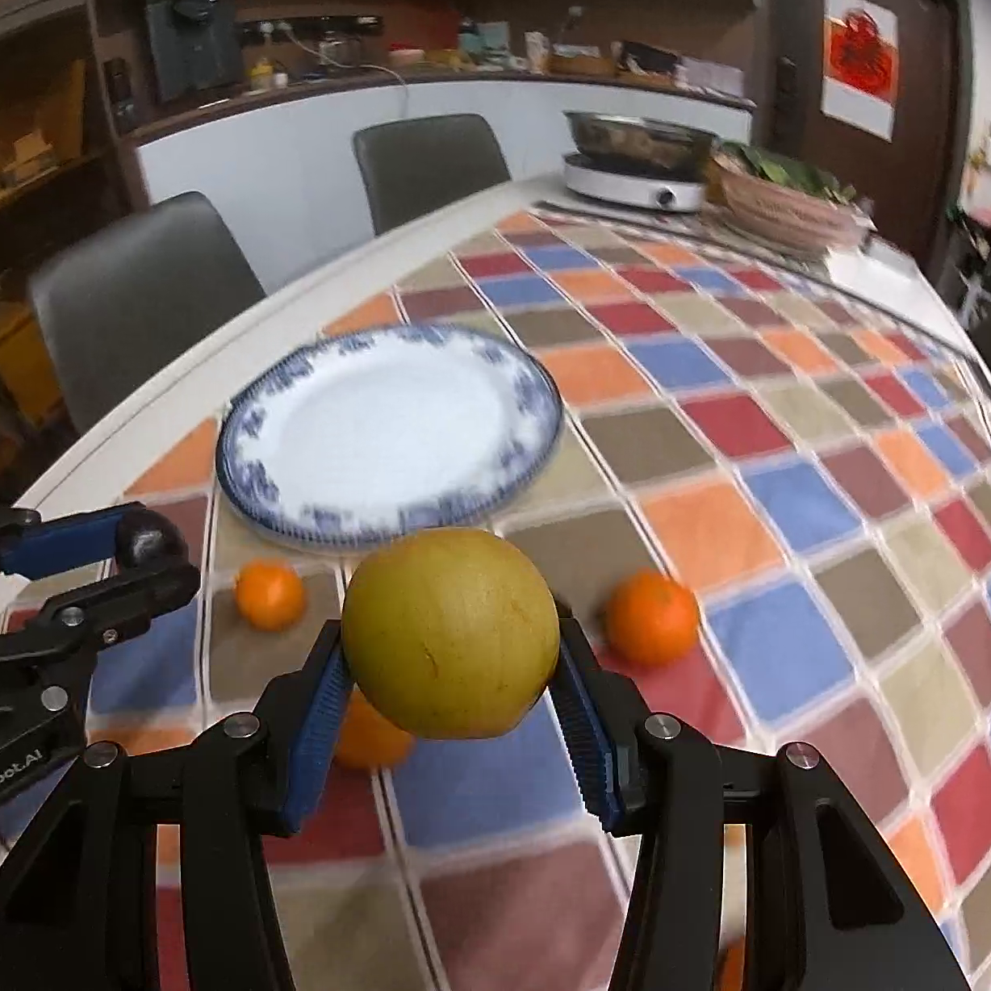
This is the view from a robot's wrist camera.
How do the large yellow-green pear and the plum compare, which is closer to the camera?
large yellow-green pear
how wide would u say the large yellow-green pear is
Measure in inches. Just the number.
1.8
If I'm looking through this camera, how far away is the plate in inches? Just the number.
11.9
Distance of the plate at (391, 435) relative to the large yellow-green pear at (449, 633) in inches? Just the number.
8.9
